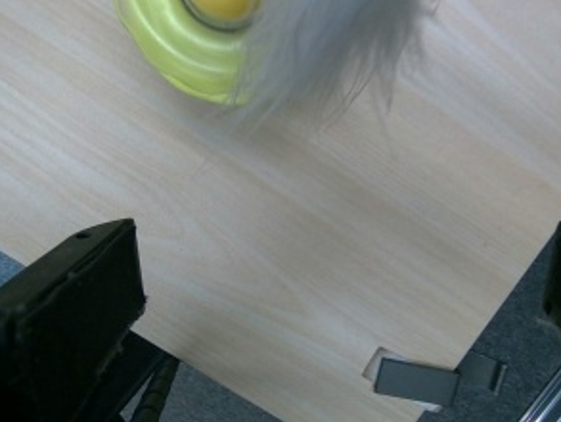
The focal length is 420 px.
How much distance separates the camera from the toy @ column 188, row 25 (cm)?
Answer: About 15.5 cm.
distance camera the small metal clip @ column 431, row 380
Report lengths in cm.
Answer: Depth: 22.4 cm.
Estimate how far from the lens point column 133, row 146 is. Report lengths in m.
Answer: It's about 0.219 m away.
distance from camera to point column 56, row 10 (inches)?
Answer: 8.3 in or so.
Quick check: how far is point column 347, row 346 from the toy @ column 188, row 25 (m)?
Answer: Around 0.175 m, point to point.
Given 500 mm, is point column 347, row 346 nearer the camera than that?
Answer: yes
